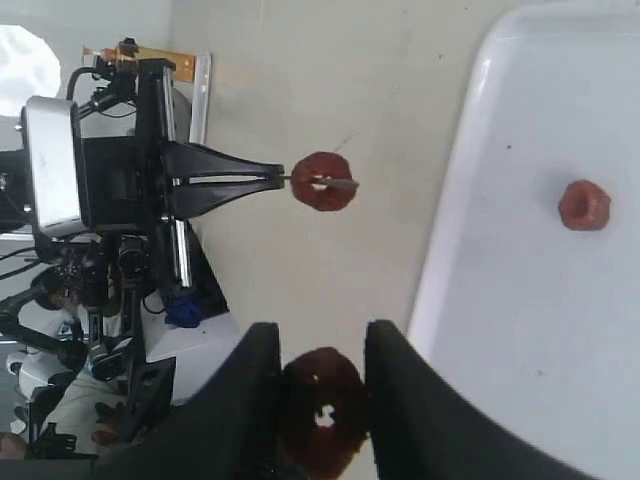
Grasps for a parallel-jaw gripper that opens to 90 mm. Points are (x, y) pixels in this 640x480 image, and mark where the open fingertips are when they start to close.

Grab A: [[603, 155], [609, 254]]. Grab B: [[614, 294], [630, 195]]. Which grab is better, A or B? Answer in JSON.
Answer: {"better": "A", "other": "slips"}

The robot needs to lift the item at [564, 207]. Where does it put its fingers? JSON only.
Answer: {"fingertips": [[588, 253], [602, 159]]}

